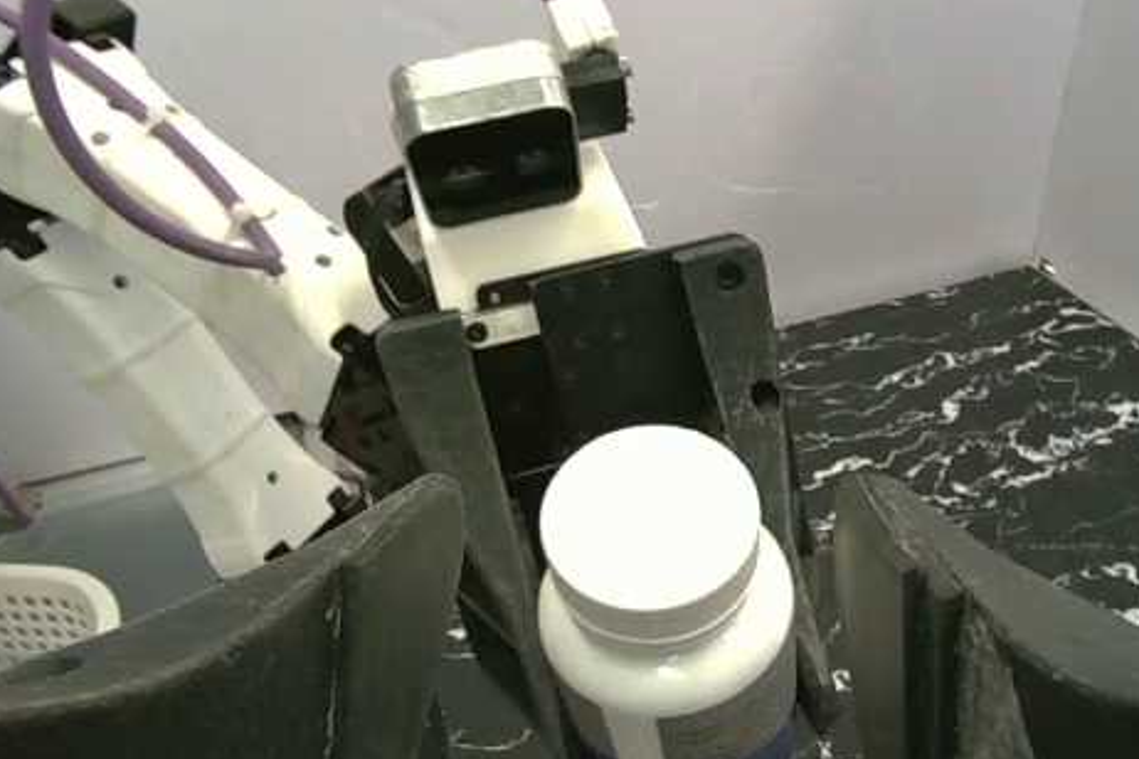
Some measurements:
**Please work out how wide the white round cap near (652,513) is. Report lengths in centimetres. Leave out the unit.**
3.8

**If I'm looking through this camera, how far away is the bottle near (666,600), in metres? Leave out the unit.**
0.161

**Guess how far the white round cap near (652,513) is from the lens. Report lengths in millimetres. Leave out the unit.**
173

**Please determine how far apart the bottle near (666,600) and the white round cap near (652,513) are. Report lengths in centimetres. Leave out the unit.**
1.8

